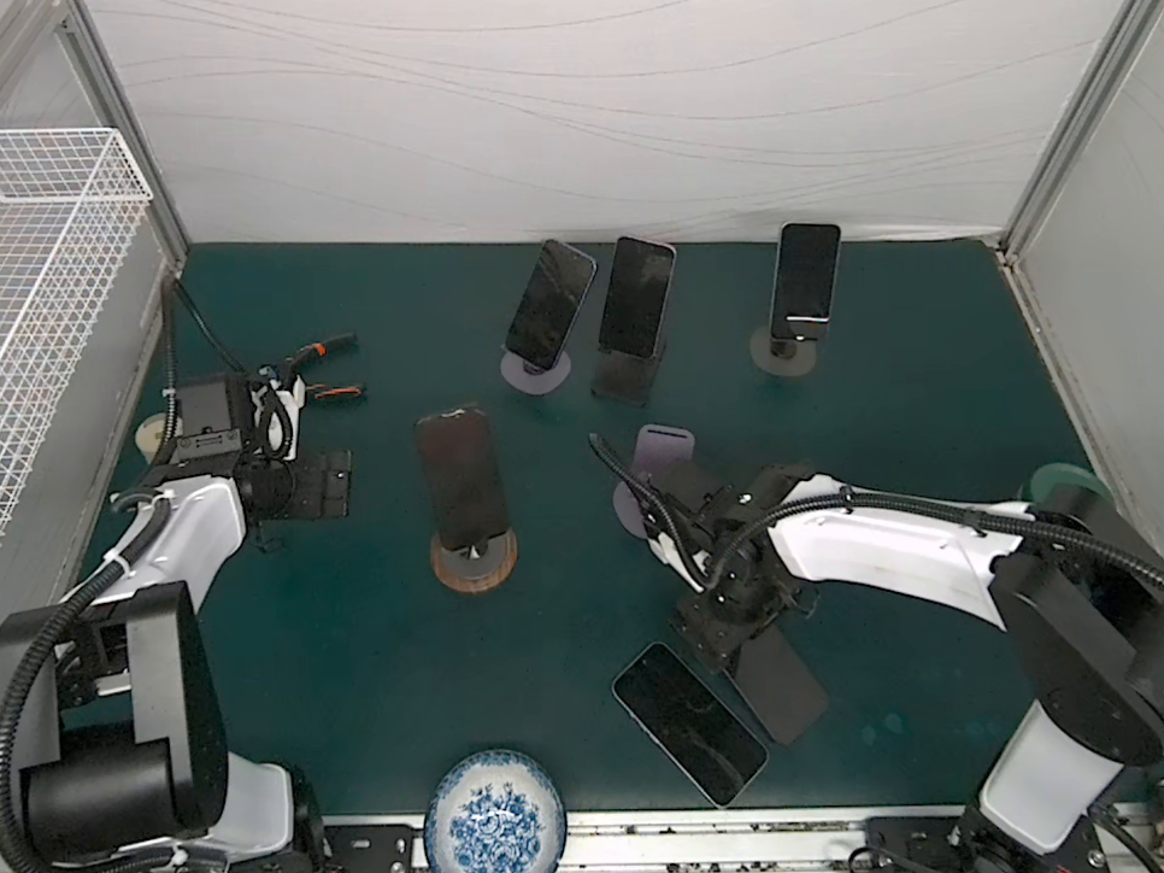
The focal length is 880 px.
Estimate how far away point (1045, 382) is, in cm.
110.6
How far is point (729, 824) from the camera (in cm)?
78.7
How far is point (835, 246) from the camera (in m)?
1.03
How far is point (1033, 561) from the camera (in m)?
0.51
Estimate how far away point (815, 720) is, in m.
0.82
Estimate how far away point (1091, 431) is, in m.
1.11
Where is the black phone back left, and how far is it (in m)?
(545, 316), 1.297 m
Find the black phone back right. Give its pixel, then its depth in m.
(809, 263), 1.053 m
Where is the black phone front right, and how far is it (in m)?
(716, 750), 1.049 m
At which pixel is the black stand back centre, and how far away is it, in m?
(624, 378), 1.111 m
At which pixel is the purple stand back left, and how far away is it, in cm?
(524, 376), 110.6 cm
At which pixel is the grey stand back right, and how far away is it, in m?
(779, 356), 1.129 m
